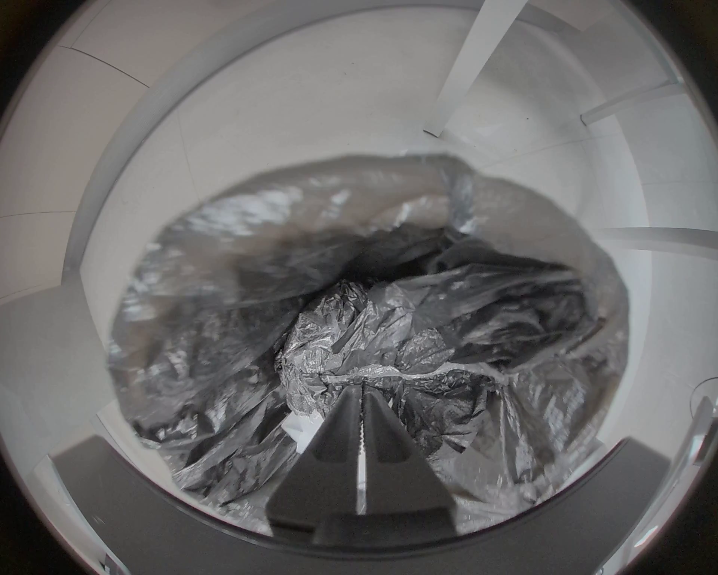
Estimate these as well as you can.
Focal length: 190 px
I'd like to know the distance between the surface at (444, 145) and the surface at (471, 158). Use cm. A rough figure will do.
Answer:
5 cm.
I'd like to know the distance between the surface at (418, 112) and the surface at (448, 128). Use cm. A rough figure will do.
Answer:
5 cm.
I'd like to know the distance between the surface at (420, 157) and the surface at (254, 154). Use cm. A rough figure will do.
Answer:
26 cm.
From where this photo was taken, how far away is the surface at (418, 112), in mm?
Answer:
231 mm.
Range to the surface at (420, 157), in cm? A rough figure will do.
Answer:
25 cm.
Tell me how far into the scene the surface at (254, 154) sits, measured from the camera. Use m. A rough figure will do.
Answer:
0.25 m.
